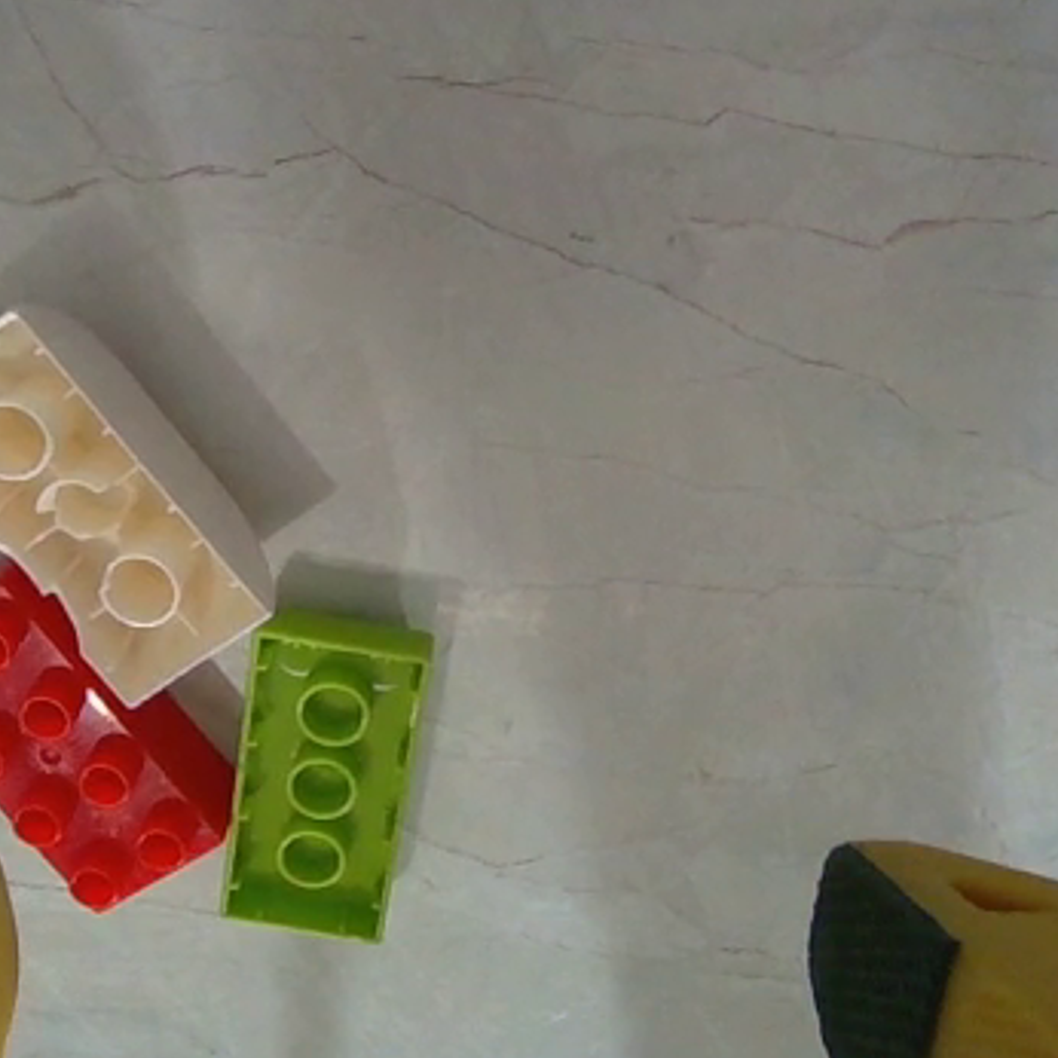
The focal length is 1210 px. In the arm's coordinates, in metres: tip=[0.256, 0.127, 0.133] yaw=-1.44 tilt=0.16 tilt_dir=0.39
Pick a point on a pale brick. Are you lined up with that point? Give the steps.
Pale brick: pixel (74, 503)
Going straight down, the gripper lands at: (439, 452)
Offset right in the picture: about -0.059 m
Offset up in the picture: about -0.003 m
Picture right, in the arm's axes = (cos(yaw), sin(yaw)) = (cos(-1.44), sin(-1.44)) = (0.130, -0.991)
Picture up, in the arm's axes = (-sin(yaw), cos(yaw)) = (0.991, 0.130)
Move = offset right * picture right + offset up * picture up = -0.059 * (0.130, -0.991) + (-0.003) * (0.991, 0.130) = (-0.011, 0.058) m
New position = tip + move = (0.256, 0.127) + (-0.011, 0.058) = (0.245, 0.185) m
Distance to move = sqrt((-0.011)^2 + 0.058^2) = 0.059 m
Lined up (within 0.02 m)? 0.059 >= 0.02, so no
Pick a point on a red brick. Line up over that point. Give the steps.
Red brick: pixel (59, 747)
Going straight down, the gripper lands at: (439, 452)
Offset right in the picture: about -0.068 m
Offset up in the picture: about -0.052 m
Picture right, in the arm's axes = (cos(yaw), sin(yaw)) = (cos(-1.44), sin(-1.44)) = (0.130, -0.991)
Picture up, in the arm's axes = (-sin(yaw), cos(yaw)) = (0.991, 0.130)
Move = offset right * picture right + offset up * picture up = -0.068 * (0.130, -0.991) + (-0.052) * (0.991, 0.130) = (-0.060, 0.061) m
New position = tip + move = (0.256, 0.127) + (-0.060, 0.061) = (0.196, 0.188) m
Distance to move = sqrt((-0.060)^2 + 0.061^2) = 0.086 m
Lined up already (within 0.02 m)? 0.086 >= 0.02, so no
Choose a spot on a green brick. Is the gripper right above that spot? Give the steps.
Green brick: pixel (325, 775)
Going straight down, the gripper lands at: (439, 452)
Offset right in the picture: about -0.021 m
Offset up in the picture: about -0.062 m
Picture right, in the arm's axes = (cos(yaw), sin(yaw)) = (cos(-1.44), sin(-1.44)) = (0.130, -0.991)
Picture up, in the arm's axes = (-sin(yaw), cos(yaw)) = (0.991, 0.130)
Move = offset right * picture right + offset up * picture up = -0.021 * (0.130, -0.991) + (-0.062) * (0.991, 0.130) = (-0.064, 0.013) m
New position = tip + move = (0.256, 0.127) + (-0.064, 0.013) = (0.192, 0.140) m
Distance to move = sqrt((-0.064)^2 + 0.013^2) = 0.065 m
Lined up (within 0.02 m)? 0.065 >= 0.02, so no
